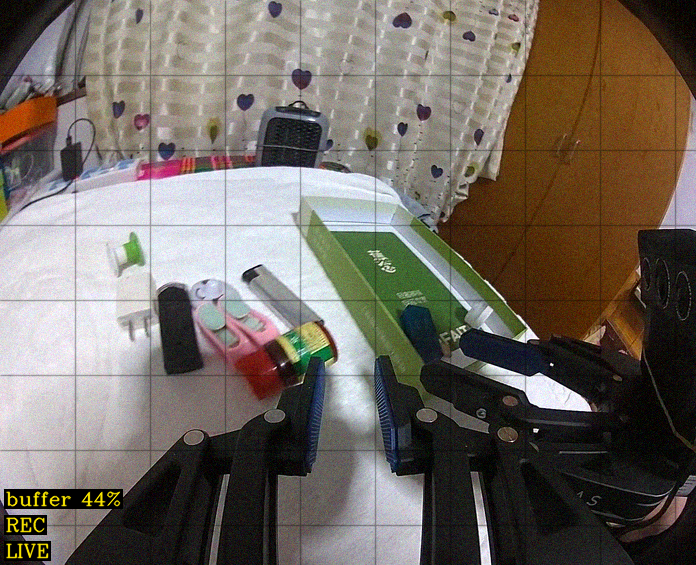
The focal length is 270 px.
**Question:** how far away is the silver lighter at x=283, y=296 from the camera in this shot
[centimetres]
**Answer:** about 20.3 cm

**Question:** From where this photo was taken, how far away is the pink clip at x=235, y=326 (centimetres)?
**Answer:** about 16.2 cm

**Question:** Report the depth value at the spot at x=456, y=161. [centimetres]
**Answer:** about 81.2 cm

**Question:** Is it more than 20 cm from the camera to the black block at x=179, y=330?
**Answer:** no

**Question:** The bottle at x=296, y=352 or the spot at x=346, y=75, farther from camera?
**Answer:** the spot at x=346, y=75

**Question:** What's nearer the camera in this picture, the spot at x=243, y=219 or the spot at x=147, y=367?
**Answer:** the spot at x=147, y=367

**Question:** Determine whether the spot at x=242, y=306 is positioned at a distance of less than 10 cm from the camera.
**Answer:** no

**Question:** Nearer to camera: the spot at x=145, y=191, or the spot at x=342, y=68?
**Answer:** the spot at x=145, y=191

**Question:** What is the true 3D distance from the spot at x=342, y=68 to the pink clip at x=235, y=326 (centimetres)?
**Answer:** about 75.6 cm

